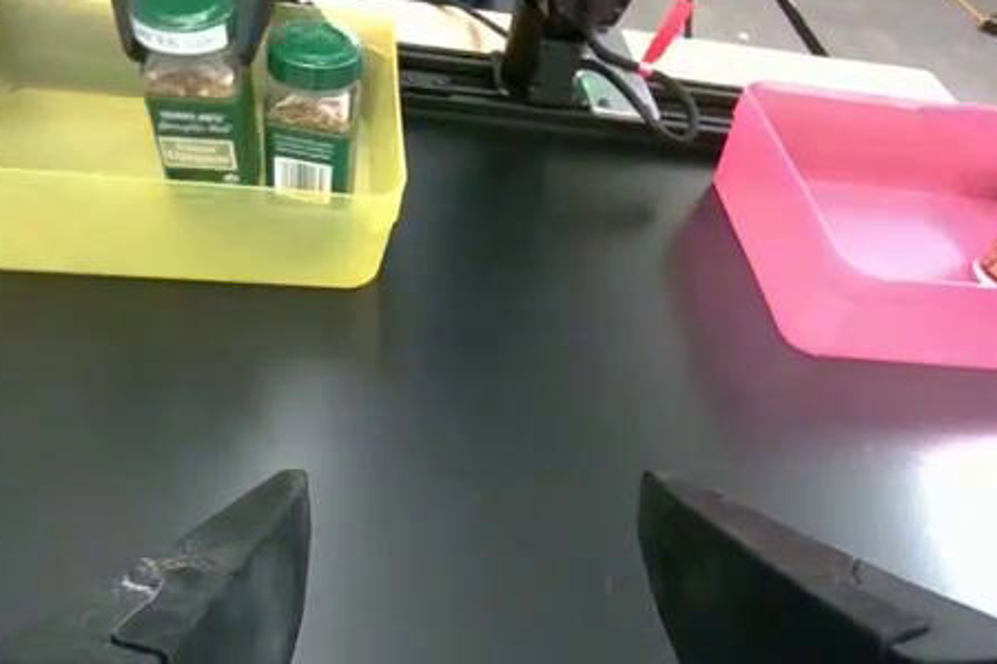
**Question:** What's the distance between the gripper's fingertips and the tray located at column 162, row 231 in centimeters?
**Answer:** about 28.5 centimeters

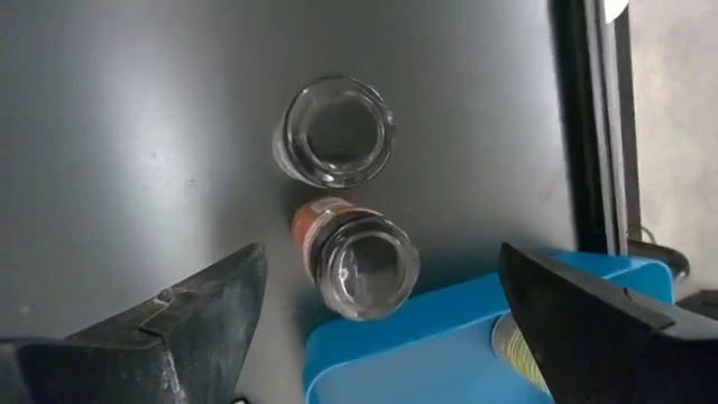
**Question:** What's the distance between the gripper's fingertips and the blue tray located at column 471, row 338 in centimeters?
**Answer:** about 21.1 centimeters

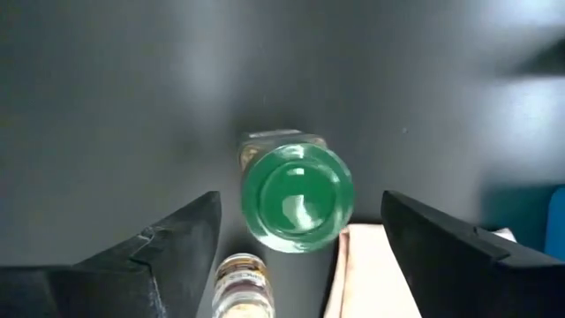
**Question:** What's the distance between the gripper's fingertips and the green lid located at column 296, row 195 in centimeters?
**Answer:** about 0.7 centimeters

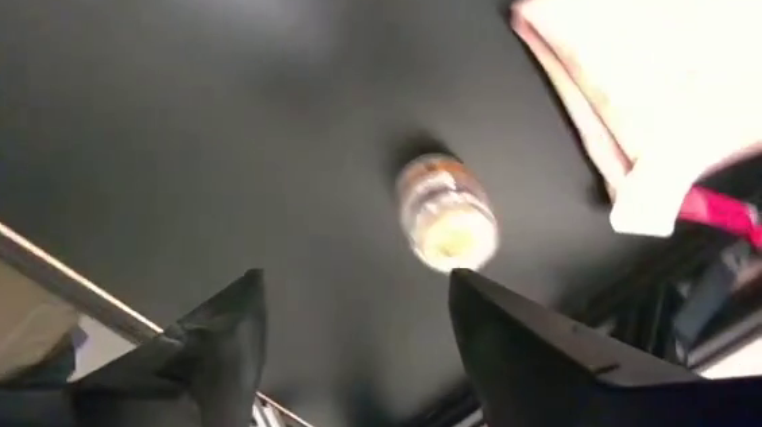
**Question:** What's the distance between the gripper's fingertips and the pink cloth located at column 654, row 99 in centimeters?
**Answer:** about 18.1 centimeters

